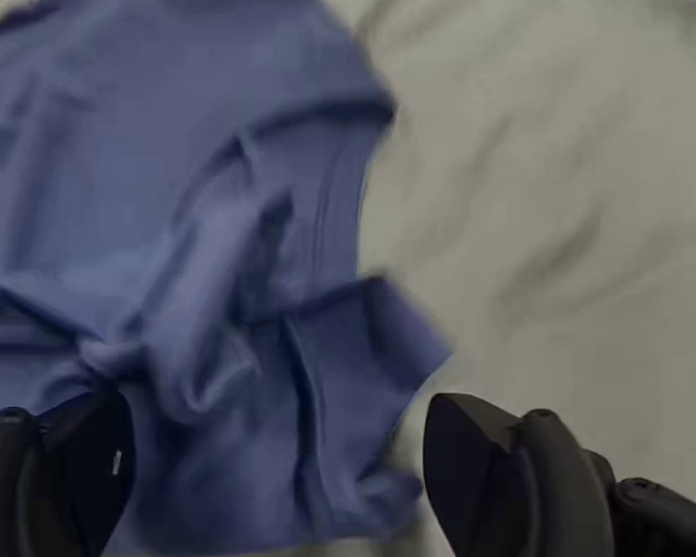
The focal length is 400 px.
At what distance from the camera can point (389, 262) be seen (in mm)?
149

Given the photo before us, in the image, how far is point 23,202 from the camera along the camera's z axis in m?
0.139

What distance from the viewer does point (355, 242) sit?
14.8 cm

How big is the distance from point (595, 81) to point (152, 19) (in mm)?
292

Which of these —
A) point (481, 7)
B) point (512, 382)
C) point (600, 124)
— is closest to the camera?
point (512, 382)

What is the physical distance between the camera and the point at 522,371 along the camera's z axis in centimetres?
13.6

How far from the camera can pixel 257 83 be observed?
0.174m

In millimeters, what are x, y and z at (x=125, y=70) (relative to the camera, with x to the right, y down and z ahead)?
(-120, -113, 178)

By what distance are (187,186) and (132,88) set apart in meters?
0.082

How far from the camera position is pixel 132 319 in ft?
0.393

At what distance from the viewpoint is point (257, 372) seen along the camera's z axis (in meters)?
0.120

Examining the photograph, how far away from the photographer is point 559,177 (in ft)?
0.581

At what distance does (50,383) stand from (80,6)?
0.873 ft

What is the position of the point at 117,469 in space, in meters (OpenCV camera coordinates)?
(-0.055, 0.051, 0.084)

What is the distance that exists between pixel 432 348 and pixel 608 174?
14.1cm

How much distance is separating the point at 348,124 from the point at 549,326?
0.387ft

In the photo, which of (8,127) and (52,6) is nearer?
(8,127)

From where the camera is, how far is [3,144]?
5.94 inches

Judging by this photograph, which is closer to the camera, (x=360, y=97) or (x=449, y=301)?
(x=449, y=301)

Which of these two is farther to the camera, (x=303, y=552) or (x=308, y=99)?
(x=308, y=99)

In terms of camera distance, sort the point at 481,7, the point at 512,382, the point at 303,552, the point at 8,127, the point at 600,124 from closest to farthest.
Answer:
the point at 303,552 → the point at 512,382 → the point at 8,127 → the point at 600,124 → the point at 481,7

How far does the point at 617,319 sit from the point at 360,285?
0.366 feet

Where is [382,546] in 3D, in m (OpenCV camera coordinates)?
(0.014, 0.082, 0.109)
